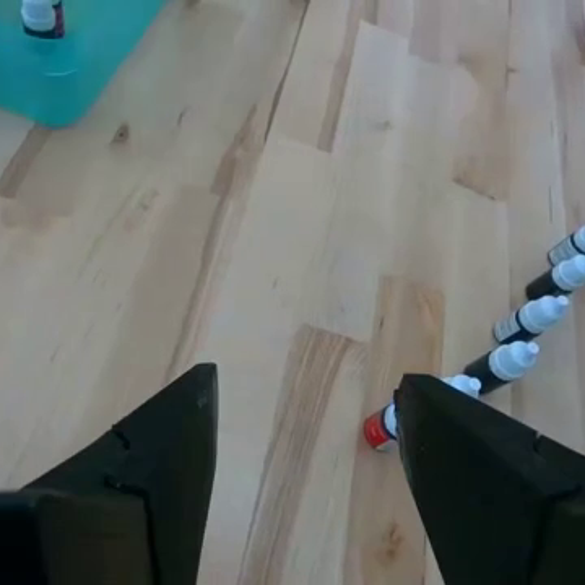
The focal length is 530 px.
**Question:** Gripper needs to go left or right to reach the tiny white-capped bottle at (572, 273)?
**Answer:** right

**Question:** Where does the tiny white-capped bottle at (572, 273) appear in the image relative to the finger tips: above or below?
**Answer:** above

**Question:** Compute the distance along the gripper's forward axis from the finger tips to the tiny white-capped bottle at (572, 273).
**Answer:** 19.4 centimetres

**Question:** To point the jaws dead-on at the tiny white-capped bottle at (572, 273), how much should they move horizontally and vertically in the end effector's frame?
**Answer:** 16.8 centimetres to the right and 3.5 centimetres down

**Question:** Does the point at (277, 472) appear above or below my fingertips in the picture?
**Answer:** below

